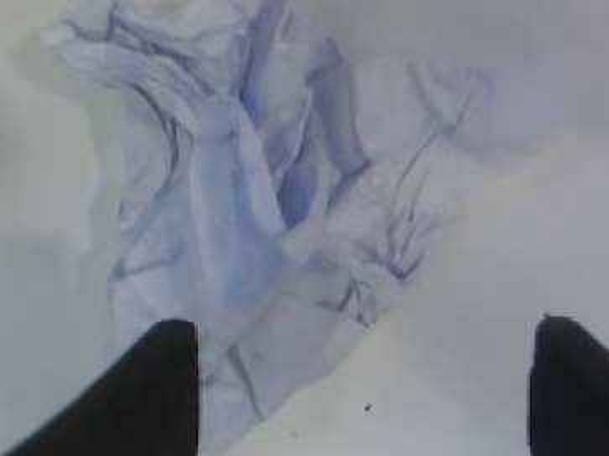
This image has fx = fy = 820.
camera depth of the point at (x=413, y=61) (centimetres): 21.6
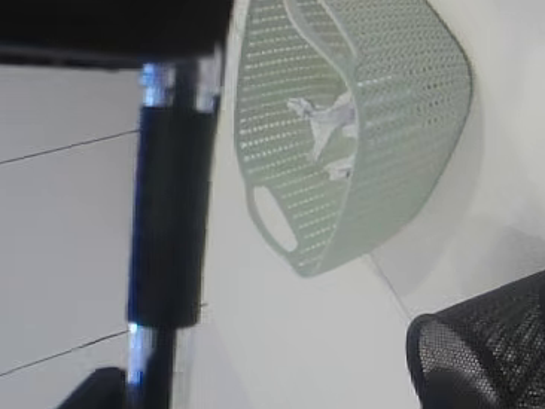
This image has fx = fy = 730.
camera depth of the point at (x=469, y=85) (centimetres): 44.9
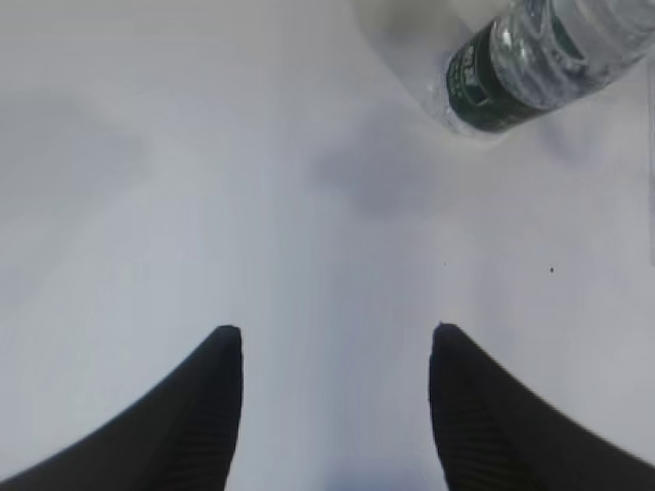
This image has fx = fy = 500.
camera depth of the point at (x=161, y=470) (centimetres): 6.8
